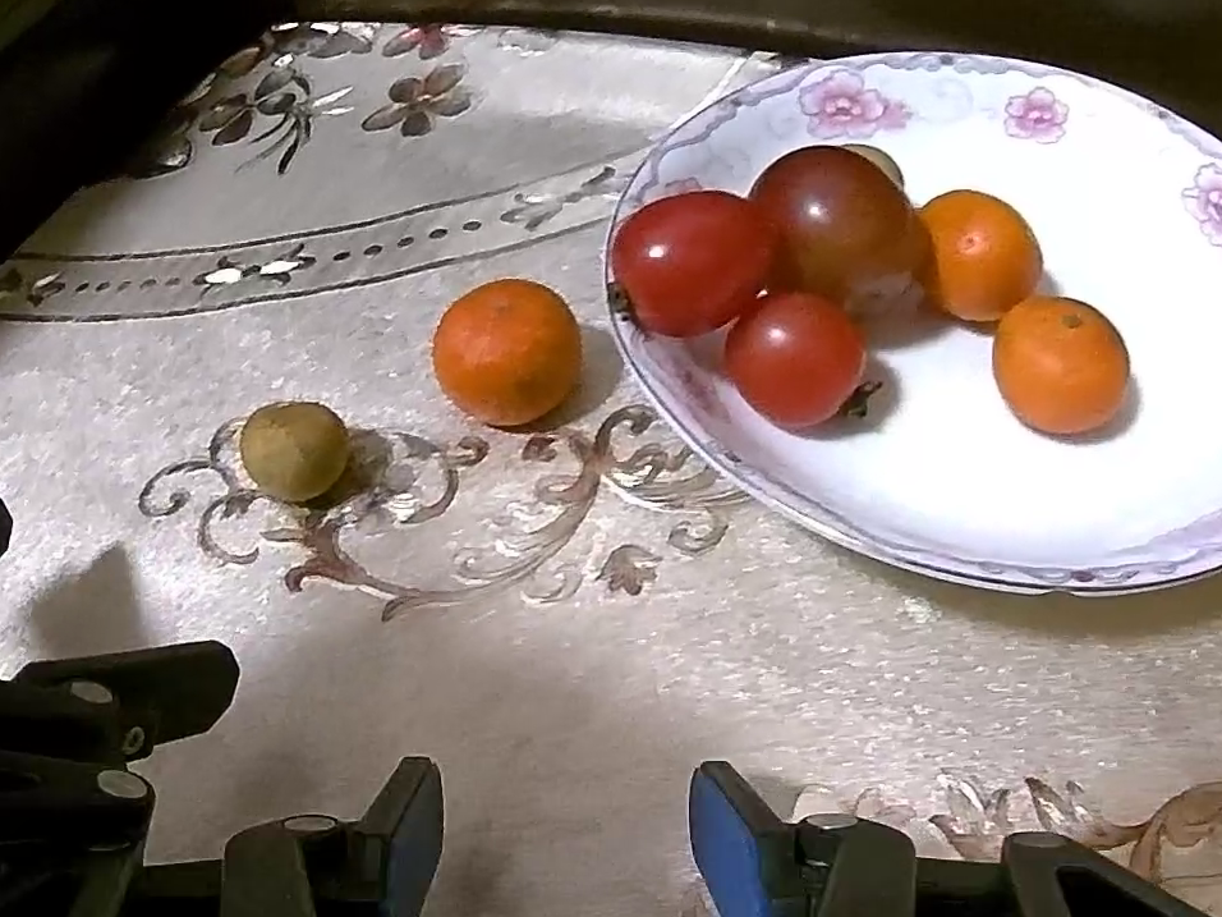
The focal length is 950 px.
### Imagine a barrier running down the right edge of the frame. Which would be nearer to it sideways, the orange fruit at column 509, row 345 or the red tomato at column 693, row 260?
the red tomato

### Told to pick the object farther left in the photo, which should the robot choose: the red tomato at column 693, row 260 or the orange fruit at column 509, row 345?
the orange fruit

